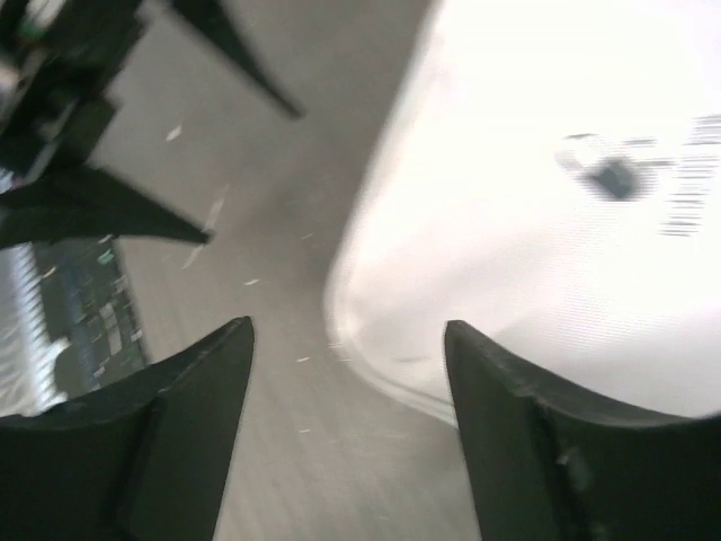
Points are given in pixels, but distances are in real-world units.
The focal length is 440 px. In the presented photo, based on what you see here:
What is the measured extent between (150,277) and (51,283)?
0.129 m

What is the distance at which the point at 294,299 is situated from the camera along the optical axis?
339mm

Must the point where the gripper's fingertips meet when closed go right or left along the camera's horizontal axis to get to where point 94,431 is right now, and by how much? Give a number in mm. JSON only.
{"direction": "left", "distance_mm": 33}

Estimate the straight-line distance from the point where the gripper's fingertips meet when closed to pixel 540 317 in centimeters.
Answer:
8.9

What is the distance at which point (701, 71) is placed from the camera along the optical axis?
0.185m

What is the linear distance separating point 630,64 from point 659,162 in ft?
0.160

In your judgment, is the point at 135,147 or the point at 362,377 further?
the point at 135,147

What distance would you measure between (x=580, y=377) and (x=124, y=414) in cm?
16.7

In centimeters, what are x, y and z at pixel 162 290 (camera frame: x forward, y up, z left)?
(38.9, -1.3, 16.9)

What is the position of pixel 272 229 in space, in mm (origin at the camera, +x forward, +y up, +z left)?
(362, 38, 67)

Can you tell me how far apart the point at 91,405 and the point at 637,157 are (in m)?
0.213

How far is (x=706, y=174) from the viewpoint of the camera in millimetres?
177

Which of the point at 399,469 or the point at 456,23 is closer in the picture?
the point at 456,23

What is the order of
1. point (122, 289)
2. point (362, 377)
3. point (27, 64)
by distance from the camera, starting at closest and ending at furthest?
1. point (27, 64)
2. point (362, 377)
3. point (122, 289)

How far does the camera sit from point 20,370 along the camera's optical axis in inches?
16.79

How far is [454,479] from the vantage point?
0.267 m

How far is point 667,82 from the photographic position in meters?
0.189

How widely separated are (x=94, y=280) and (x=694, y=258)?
0.459 metres

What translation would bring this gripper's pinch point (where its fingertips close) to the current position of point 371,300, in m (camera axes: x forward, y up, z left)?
(0.067, 0.006, -0.010)

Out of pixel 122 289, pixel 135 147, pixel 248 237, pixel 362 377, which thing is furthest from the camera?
pixel 135 147

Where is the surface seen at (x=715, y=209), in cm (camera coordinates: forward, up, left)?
(17.3, 2.6, -14.3)

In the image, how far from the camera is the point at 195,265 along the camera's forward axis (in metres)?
0.383

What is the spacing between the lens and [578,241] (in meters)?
0.189

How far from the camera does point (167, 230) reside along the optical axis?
0.776ft

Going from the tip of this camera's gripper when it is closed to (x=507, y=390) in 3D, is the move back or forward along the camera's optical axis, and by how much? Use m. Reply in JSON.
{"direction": "back", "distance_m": 0.061}

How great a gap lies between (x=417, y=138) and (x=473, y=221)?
55 mm
